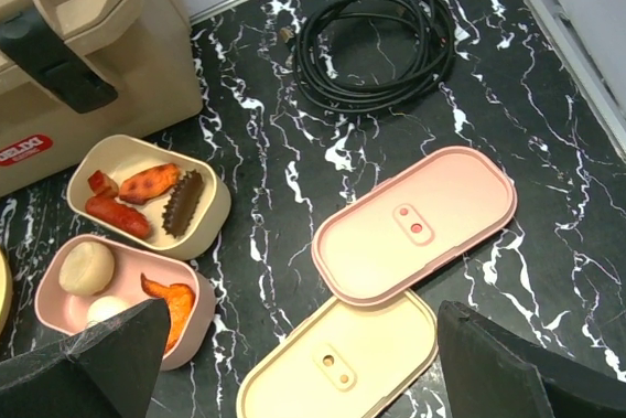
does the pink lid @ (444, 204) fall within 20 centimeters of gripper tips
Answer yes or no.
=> No.
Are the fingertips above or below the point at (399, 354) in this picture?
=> Above.
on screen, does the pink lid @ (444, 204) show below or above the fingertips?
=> Above.
